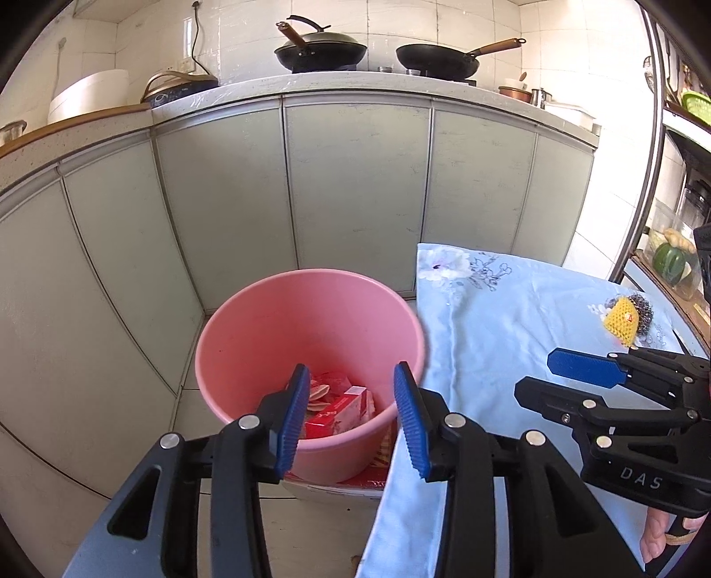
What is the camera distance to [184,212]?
669 mm

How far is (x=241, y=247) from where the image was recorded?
77.8cm

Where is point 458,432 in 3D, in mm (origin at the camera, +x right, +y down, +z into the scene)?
(31, 39, 71)

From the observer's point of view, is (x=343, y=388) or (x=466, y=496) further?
(x=343, y=388)

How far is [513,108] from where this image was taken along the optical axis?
1.851ft

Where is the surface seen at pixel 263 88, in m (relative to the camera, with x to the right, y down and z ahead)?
(-0.220, -0.518, 0.491)

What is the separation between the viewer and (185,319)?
29.60 inches

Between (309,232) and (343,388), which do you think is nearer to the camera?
(343,388)

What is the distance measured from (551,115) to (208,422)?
1.42 meters

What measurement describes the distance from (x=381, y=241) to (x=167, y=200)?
676mm

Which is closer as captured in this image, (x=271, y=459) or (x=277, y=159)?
(x=271, y=459)

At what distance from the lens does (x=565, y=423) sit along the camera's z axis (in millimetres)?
94

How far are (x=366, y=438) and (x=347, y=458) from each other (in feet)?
0.23

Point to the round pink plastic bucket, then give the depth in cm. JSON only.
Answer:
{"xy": [249, 338], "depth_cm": 32.0}

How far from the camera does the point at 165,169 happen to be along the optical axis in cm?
57.2

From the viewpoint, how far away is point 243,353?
31.2 cm

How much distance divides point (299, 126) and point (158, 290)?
1.864ft

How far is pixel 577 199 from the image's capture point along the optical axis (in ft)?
2.60
